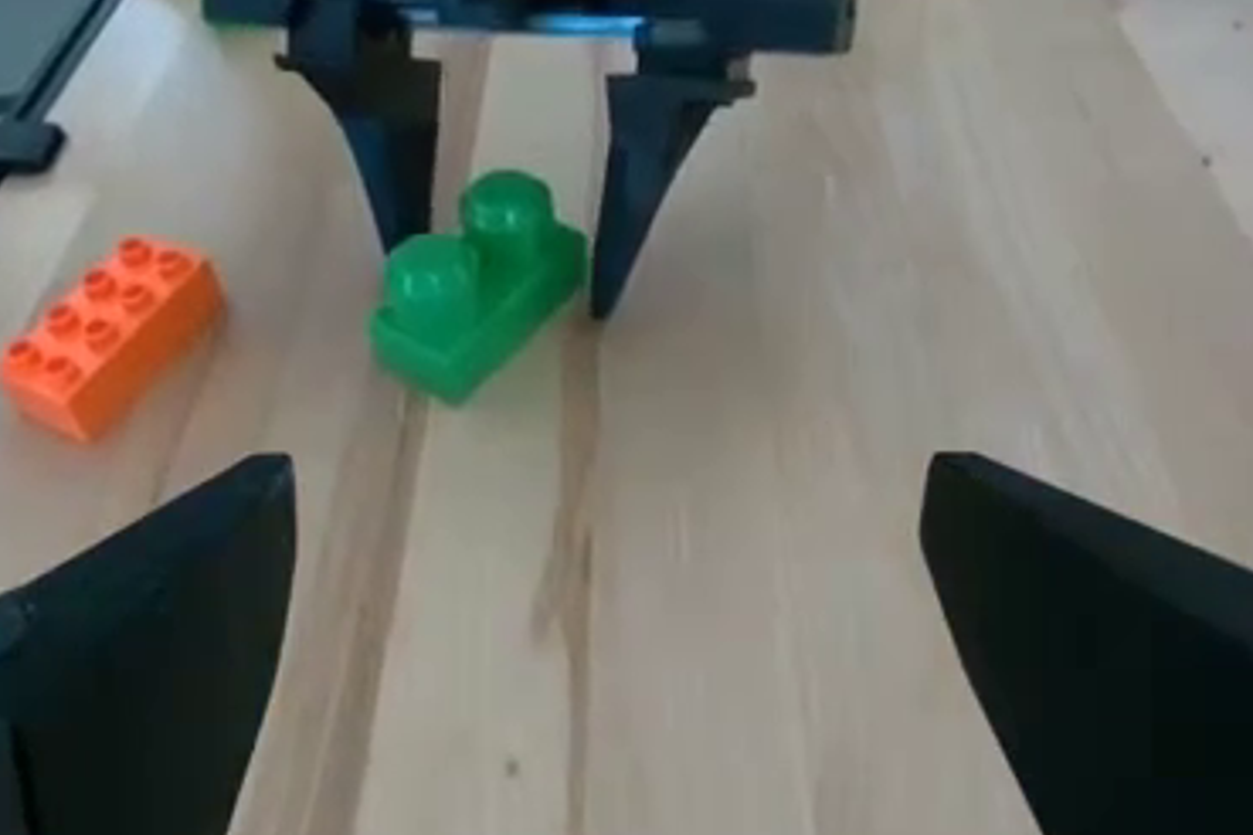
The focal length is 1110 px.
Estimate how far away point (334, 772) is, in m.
0.232
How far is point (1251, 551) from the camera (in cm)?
23.9
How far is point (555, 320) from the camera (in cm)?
31.9
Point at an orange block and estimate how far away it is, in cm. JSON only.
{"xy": [127, 320], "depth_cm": 31.8}
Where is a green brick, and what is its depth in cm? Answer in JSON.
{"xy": [480, 283], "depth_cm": 30.1}
